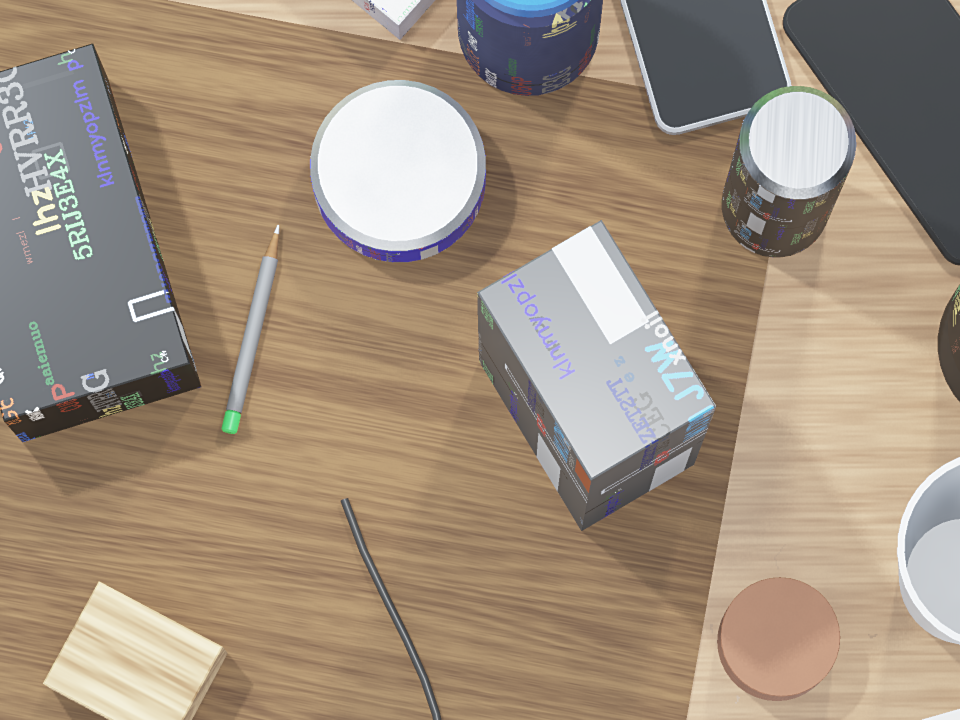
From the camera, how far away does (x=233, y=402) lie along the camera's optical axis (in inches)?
64.64

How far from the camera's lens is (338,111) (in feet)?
5.381

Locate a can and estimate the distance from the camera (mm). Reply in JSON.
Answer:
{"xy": [787, 170], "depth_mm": 1532}

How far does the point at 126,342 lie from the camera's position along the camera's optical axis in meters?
1.589

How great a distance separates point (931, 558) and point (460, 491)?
0.229m

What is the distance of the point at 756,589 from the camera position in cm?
160.6

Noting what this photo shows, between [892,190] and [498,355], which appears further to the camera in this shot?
[892,190]

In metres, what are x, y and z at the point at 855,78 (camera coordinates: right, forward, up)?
(0.185, 1.670, 0.139)

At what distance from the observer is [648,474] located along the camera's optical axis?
1.572 m

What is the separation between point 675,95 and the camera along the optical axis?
1668mm

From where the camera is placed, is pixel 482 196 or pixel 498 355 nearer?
pixel 498 355

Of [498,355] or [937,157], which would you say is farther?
[937,157]

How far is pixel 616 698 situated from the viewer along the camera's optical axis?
1623 millimetres

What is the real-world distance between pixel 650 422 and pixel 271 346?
10.01 inches

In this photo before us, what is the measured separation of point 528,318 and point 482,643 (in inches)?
8.37

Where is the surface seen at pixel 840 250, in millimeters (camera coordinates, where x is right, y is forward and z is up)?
(177, 1663, 54)

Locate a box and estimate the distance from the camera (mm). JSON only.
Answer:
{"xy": [78, 257], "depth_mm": 1596}

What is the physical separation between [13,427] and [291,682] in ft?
0.591

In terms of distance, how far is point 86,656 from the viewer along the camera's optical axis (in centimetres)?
159.5
